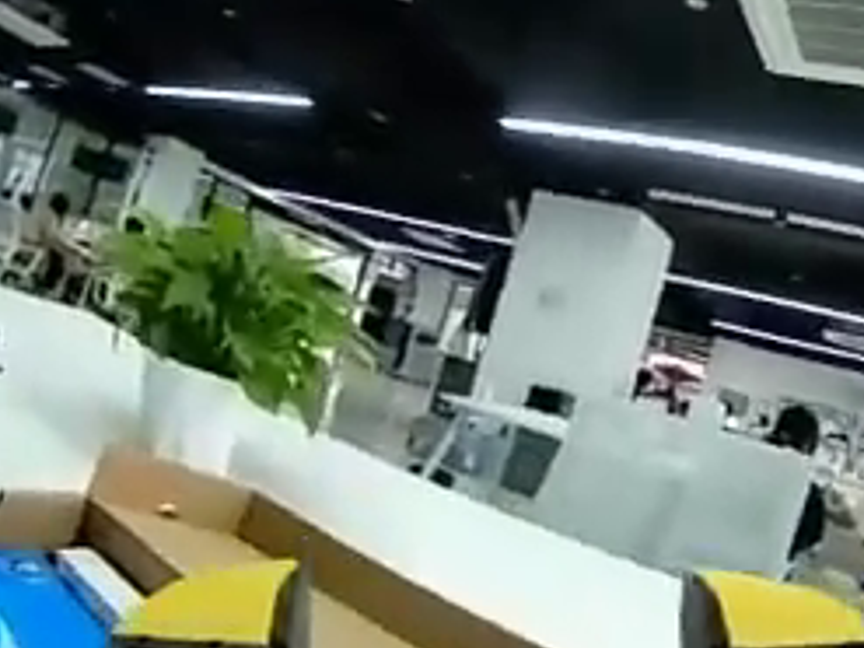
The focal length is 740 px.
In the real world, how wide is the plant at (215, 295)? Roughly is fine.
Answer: 19 centimeters
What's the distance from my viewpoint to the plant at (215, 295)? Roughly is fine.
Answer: 83 centimeters
